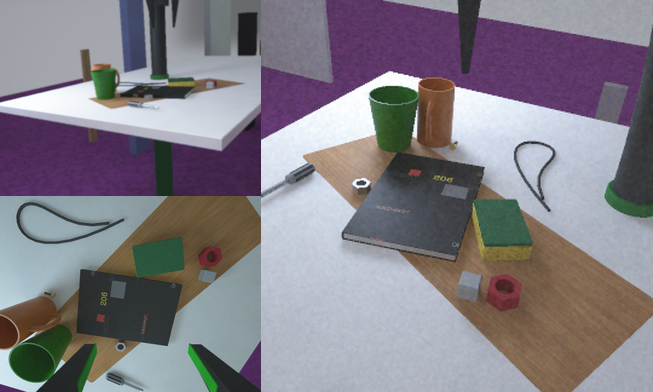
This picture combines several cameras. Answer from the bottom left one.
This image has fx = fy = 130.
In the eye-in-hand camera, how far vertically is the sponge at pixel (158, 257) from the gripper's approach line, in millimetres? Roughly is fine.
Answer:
65 up
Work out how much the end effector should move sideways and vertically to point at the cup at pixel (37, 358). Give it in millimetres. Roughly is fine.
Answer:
226 left; 161 down
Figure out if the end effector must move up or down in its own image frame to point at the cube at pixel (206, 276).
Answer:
up
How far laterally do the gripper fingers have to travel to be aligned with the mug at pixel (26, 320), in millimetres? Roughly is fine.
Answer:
203 left
